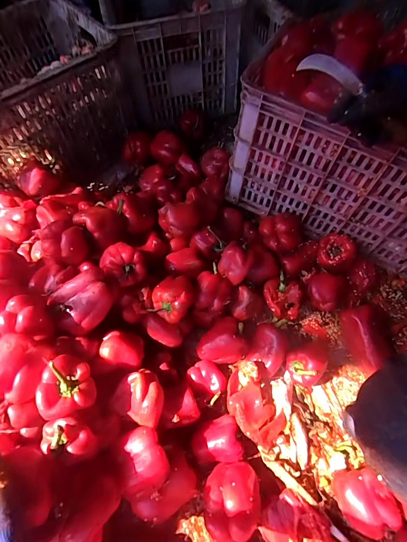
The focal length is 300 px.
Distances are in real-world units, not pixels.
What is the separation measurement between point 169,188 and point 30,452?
0.56 m

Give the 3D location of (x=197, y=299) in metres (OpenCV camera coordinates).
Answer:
(-0.012, 0.057, 0.602)

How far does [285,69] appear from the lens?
0.53 meters

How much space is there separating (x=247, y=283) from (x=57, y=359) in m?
0.39

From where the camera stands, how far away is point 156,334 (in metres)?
0.59

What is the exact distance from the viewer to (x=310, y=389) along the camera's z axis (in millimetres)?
609

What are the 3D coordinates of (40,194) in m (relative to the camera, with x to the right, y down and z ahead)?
(-0.397, -0.185, 0.740)

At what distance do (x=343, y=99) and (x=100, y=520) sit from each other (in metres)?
0.67

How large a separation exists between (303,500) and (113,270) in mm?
500

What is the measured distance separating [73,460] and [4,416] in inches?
4.73

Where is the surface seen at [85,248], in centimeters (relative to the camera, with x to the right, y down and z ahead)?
(-21.8, -4.1, 56.4)

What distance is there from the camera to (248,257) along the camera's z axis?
0.61 meters

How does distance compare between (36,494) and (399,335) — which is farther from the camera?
(399,335)

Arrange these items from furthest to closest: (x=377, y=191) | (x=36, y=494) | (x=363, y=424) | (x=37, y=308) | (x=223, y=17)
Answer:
(x=223, y=17) > (x=377, y=191) > (x=37, y=308) > (x=36, y=494) > (x=363, y=424)

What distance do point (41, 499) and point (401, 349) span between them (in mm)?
667

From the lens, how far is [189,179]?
815mm

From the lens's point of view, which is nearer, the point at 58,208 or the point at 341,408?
the point at 341,408

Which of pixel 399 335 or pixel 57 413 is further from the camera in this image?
pixel 399 335

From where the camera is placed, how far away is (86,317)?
1.683 feet

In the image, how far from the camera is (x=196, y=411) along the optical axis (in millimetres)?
535

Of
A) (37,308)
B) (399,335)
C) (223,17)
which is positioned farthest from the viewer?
(223,17)

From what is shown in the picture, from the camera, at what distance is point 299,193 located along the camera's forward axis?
0.67 m

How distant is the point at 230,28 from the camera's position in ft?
2.56
